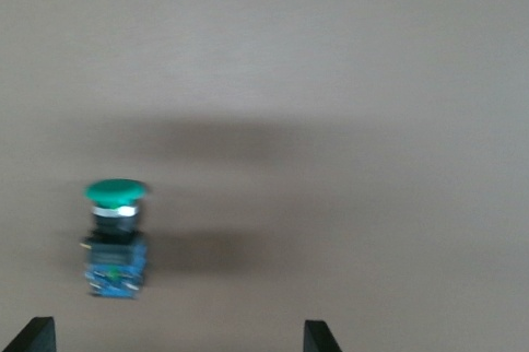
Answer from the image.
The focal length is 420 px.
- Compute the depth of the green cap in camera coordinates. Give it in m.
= 0.277
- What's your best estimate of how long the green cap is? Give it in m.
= 0.039
